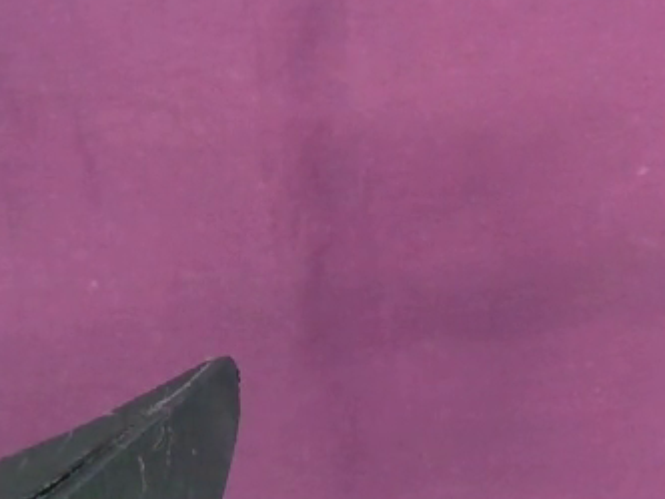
- For the log: distance between the spot at (637, 41) and the spot at (579, 389)?
(a) 10.2 cm (b) 55.0 cm (c) 17.8 cm (d) 31.3 cm
- a
- For the log: distance between the spot at (339, 47) and the spot at (511, 313)?
(a) 19.0 cm (b) 8.9 cm
- b
- For the log: distance between the spot at (377, 209) and the spot at (17, 395)?
(a) 26.5 cm (b) 12.4 cm (c) 5.8 cm
- b
- I want to know how far the spot at (339, 47) is from the camera.
(a) 10.6 cm (b) 22.3 cm
- b
